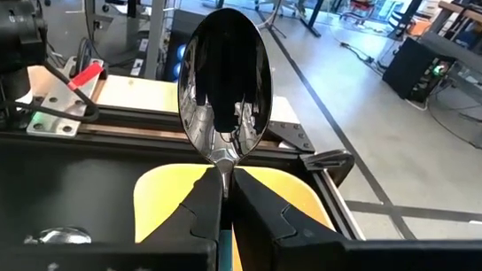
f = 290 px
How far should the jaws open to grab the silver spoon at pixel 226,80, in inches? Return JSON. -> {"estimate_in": 1.4}
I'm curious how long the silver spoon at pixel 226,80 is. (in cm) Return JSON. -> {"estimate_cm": 6.6}
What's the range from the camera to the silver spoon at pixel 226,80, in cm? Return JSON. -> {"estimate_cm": 10.7}
